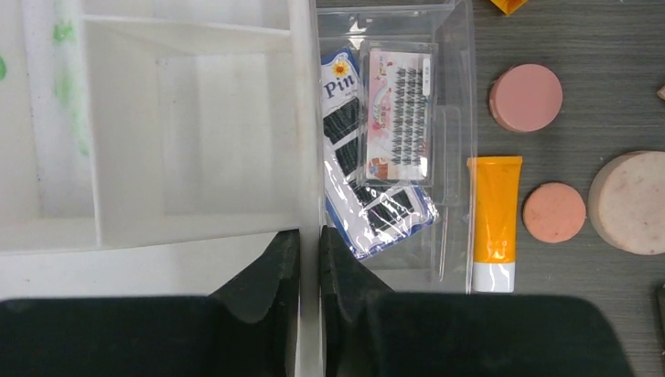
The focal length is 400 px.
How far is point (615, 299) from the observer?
367mm

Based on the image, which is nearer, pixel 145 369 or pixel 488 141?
pixel 145 369

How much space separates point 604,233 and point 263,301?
37.2 centimetres

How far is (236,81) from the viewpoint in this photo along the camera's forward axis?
18.5cm

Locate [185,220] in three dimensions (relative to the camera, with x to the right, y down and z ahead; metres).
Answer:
(-0.071, 0.015, 0.186)

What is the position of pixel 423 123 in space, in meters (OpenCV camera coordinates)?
(0.076, -0.054, 0.337)

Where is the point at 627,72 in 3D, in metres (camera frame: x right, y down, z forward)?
(0.252, -0.099, 0.345)

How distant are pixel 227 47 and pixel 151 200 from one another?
8.0 cm

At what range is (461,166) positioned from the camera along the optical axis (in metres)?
0.350

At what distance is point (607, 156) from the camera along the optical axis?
352mm

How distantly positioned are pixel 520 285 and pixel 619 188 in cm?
11.7

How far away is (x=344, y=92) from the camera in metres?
0.331

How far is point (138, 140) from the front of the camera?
6.93 inches

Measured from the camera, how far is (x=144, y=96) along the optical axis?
17.9 centimetres

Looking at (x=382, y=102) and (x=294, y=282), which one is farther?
(x=382, y=102)

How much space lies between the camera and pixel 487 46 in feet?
1.121

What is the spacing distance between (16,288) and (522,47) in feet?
1.288

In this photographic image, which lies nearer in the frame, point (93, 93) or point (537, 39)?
point (93, 93)

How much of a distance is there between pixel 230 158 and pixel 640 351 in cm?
41.2

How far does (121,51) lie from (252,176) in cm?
8.0

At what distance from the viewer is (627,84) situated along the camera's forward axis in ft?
1.134

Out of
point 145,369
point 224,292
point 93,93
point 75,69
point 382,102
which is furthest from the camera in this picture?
point 382,102

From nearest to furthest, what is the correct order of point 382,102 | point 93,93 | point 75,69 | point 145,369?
1. point 145,369
2. point 93,93
3. point 75,69
4. point 382,102
